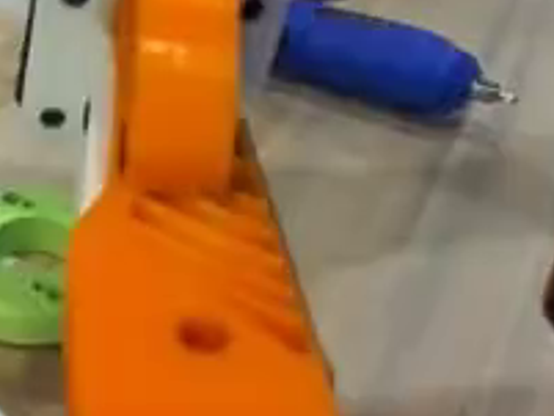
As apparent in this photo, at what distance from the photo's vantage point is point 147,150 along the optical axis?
7.02 inches

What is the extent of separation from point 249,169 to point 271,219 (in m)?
0.017

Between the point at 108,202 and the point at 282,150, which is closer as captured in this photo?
the point at 108,202

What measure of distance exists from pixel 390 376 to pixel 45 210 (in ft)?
0.525

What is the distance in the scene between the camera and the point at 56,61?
26.5 centimetres

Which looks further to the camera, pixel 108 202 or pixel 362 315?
pixel 362 315

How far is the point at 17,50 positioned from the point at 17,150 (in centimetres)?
10.9

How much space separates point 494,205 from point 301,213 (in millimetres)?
99

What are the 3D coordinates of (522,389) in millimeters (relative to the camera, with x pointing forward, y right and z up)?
(418, 94, -71)

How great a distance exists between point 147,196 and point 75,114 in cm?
10.3

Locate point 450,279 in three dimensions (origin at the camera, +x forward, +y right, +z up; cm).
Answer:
(46.9, 7.5, -3.2)

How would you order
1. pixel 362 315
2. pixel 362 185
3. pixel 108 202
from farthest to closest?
1. pixel 362 185
2. pixel 362 315
3. pixel 108 202

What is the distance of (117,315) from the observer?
15.0 centimetres

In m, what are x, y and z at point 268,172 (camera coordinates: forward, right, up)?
(0.518, -0.005, 0.018)

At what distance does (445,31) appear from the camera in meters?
0.681

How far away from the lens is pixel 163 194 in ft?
0.595

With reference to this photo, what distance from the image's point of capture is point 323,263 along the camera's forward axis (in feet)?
1.526

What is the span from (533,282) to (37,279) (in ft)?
0.733

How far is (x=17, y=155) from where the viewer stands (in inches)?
19.66

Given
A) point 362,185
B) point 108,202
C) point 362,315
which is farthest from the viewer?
point 362,185

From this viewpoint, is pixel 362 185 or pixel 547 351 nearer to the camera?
pixel 547 351

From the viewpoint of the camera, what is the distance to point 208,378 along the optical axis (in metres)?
0.142

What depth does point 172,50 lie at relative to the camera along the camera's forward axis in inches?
6.96
